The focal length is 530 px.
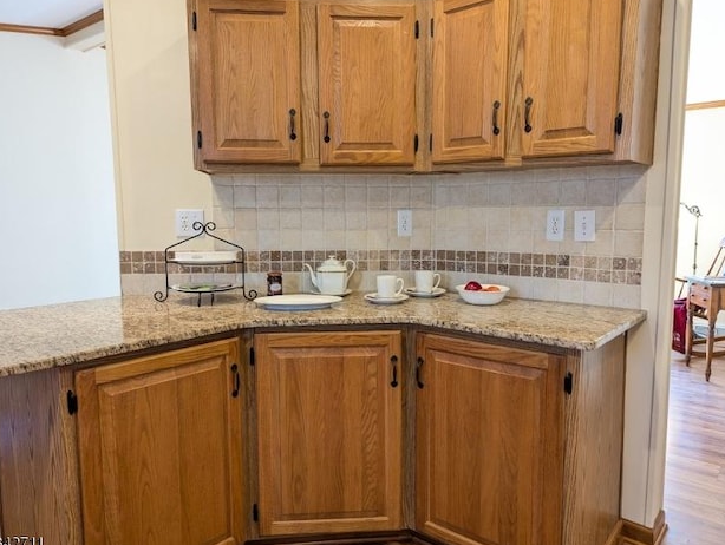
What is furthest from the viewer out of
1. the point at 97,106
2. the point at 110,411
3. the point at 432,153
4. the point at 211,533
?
the point at 97,106

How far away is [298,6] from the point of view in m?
1.97

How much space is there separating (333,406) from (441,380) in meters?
0.39

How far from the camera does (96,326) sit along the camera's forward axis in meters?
1.66

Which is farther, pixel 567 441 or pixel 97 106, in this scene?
pixel 97 106

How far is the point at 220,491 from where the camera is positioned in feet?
5.80

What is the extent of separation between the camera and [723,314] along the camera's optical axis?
507cm

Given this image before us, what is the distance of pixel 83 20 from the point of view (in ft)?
12.0

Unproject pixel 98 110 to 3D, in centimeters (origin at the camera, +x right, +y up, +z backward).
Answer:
(-202, 124, -403)

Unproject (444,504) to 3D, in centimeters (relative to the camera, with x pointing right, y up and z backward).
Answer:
(29, -81, -185)

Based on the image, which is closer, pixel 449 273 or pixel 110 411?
pixel 110 411

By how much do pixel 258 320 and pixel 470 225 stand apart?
1076 mm

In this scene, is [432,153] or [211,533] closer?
[211,533]

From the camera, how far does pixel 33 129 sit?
149 inches

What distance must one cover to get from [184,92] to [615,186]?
5.85 feet

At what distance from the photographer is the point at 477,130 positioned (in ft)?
6.35

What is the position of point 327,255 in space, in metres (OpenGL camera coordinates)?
(-0.16, 0.08, -2.39)

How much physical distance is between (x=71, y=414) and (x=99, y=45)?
328 cm

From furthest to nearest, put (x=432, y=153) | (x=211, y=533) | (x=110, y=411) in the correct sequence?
(x=432, y=153) > (x=211, y=533) > (x=110, y=411)

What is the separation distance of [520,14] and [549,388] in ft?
4.12

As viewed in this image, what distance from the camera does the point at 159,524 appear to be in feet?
5.21

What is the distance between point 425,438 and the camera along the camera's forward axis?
1.88m

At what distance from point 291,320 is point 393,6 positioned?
4.11 feet
